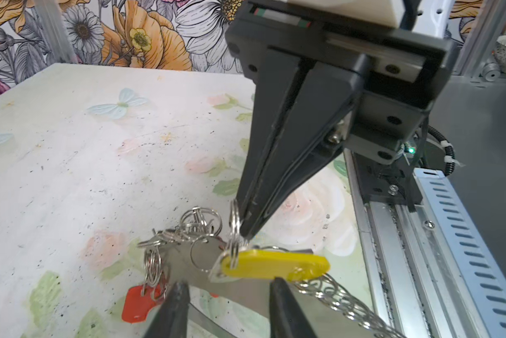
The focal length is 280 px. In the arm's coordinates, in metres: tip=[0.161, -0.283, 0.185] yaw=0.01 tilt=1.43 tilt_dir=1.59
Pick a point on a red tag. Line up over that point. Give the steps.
Red tag: at (138, 305)
Spot straight below the gripper: below the picture
Gap right in the picture ≈ -0.091 m
Gap up in the picture ≈ 0.086 m
Picture right, in the arm's axes = (cos(yaw), sin(yaw)) = (cos(0.01), sin(0.01)) = (1.000, 0.010)
Picture up, in the arm's axes = (-sin(yaw), cos(yaw)) = (-0.010, 1.000)
Move = gap right · picture right + gap up · picture up = -0.091 · (1.000, 0.010) + 0.086 · (-0.010, 1.000) = (-0.092, 0.085) m
New position = tip + move = (0.161, -0.283) + (-0.092, 0.085) = (0.069, -0.198) m
Distance to move = √((-0.092)² + 0.085²) = 0.125 m
Lined up before moving (within 0.02 m)? 0.125 ≥ 0.02, so no
